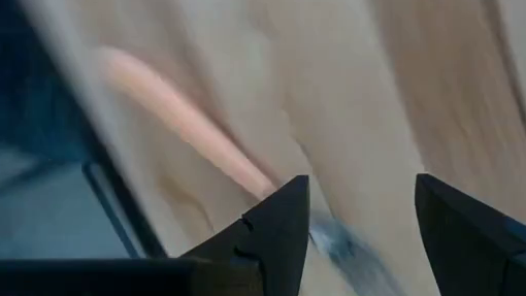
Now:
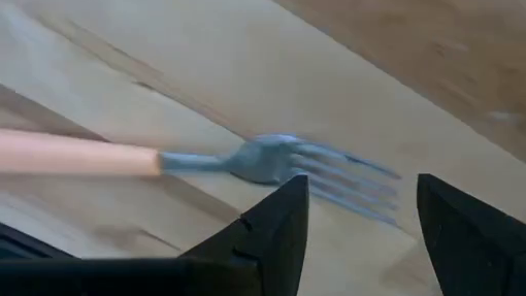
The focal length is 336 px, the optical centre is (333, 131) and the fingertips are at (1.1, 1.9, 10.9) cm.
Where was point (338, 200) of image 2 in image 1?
[357, 290]
